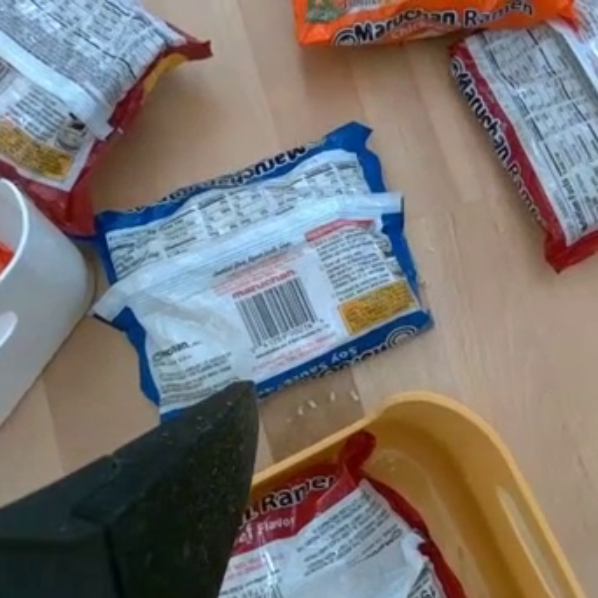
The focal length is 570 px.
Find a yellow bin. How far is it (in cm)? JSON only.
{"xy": [441, 460], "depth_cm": 25.5}
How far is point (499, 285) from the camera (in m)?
0.291
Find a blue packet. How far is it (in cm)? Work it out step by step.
Pixel: (326, 168)
Endpoints: (98, 247), (375, 154)
Apparent size = √((375 − 98)² + (247 − 154)²) = 292 px
True size ≈ 14.1 cm
Depth = focal length × true size / apparent size = 570 × 14.1 / 292 = 27.5 cm
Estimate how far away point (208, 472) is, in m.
0.085
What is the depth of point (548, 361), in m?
0.285
